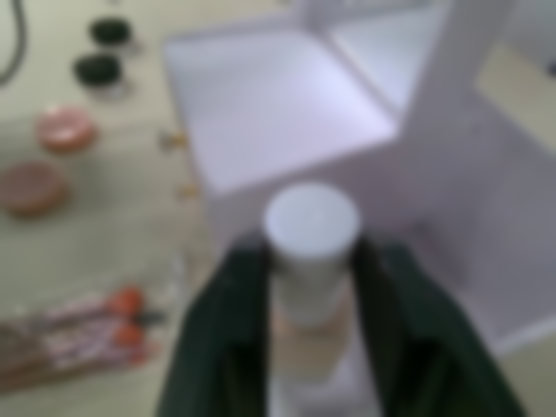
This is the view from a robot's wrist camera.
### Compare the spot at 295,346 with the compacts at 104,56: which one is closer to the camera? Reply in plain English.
Closer: the spot at 295,346

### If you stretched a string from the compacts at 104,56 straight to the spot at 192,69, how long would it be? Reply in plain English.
My estimate is 9.6 inches.

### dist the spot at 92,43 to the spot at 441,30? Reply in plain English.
19.4 inches or so.

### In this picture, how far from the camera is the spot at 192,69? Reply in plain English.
It's roughly 9.6 inches from the lens.

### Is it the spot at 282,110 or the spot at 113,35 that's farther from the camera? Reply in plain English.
The spot at 113,35 lies farther out.

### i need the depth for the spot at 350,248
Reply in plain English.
About 3.4 inches.

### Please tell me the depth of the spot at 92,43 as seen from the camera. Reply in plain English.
Looks like 18.7 inches.

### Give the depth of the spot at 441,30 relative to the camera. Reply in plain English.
The spot at 441,30 sits about 5.5 inches away.

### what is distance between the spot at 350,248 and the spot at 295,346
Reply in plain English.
Roughly 1.9 inches.

